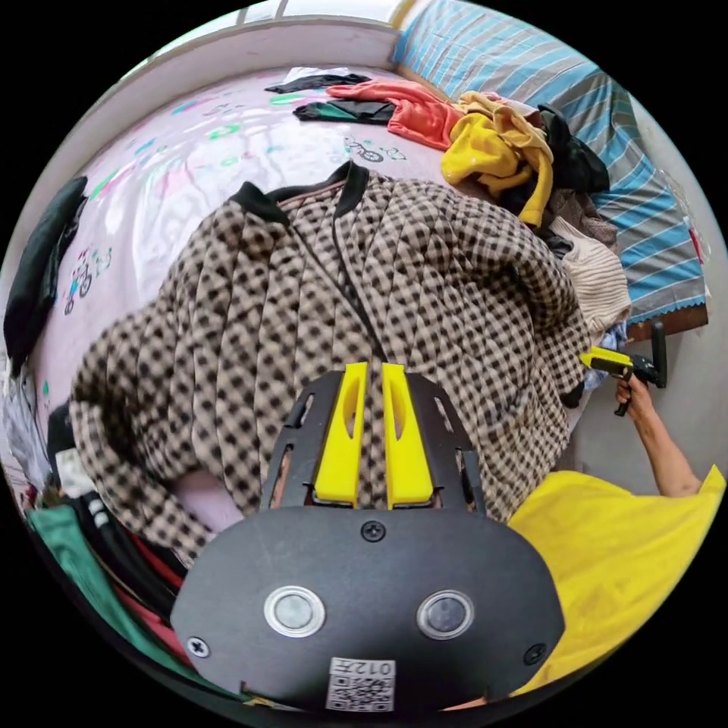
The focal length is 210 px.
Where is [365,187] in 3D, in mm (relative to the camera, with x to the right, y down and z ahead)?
(-1, -311, 283)

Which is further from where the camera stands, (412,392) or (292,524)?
(412,392)

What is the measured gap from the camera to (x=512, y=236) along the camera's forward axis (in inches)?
9.41

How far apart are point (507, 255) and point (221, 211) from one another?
39.5cm

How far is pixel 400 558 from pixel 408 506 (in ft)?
0.071

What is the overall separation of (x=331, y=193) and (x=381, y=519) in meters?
0.422

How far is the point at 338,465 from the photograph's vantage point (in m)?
0.070

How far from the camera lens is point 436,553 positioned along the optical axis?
4.0cm

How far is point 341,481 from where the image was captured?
0.213 feet

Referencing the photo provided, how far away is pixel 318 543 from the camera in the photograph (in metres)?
0.043

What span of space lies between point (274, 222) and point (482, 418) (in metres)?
0.403

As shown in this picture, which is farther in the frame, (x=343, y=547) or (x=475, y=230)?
(x=475, y=230)

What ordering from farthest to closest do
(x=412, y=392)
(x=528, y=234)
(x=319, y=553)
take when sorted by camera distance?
1. (x=528, y=234)
2. (x=412, y=392)
3. (x=319, y=553)

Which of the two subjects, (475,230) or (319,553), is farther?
(475,230)

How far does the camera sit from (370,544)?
4.3 centimetres

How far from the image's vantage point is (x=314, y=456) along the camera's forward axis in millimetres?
72

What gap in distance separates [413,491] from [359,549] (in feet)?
0.088

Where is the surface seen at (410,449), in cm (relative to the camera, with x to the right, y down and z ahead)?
(1.7, 3.0, 7.6)

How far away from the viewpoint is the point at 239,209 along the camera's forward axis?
194mm

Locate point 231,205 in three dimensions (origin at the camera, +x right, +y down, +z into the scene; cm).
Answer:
(-17.1, -20.9, 18.8)

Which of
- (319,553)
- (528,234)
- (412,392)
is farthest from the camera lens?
(528,234)

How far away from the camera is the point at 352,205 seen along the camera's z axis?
275 millimetres

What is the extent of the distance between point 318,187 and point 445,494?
1.418 ft
